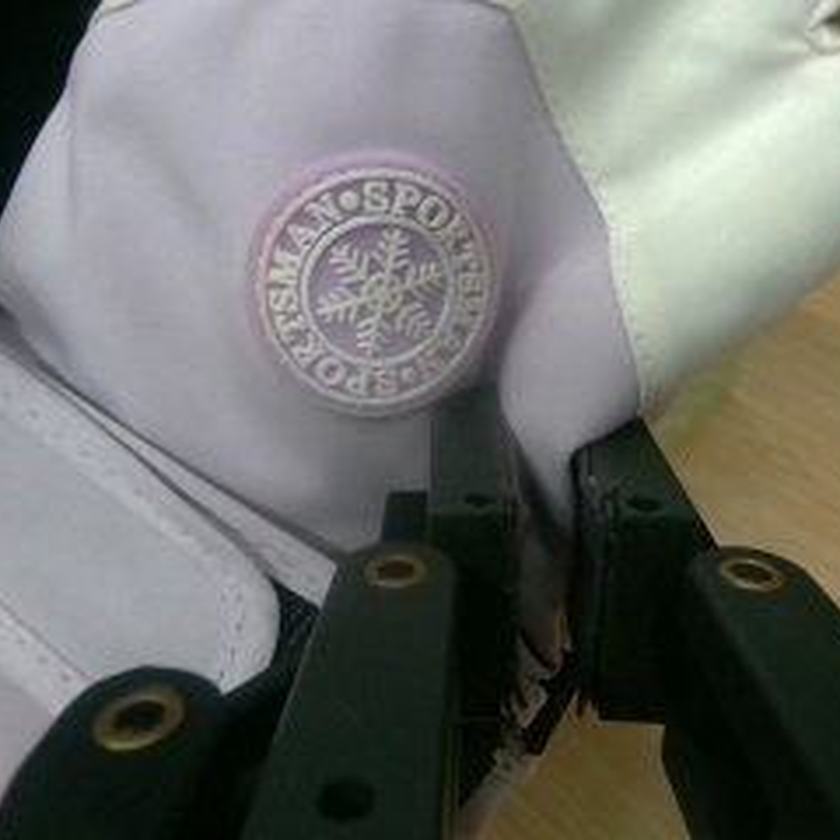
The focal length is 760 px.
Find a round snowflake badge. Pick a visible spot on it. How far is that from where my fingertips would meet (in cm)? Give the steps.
Where the fingertips would meet: pixel (513, 463), depth: about 11.2 cm
Round snowflake badge: pixel (376, 278), depth: about 9.6 cm
Ahead = object depth - fingertip depth = 9.6 - 11.2 = -1.6 cm
Right of the fingertips: about -1.9 cm
Down from the fingertips: about -2.4 cm
Total distance = sqrt(ahead^2 + right^2 + down^2) = sqrt((-1.6)^2 + (-1.9)^2 + (-2.4)^2) = 3.5 cm
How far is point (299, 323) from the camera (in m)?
0.097
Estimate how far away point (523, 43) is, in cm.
9.1
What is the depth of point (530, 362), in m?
0.101
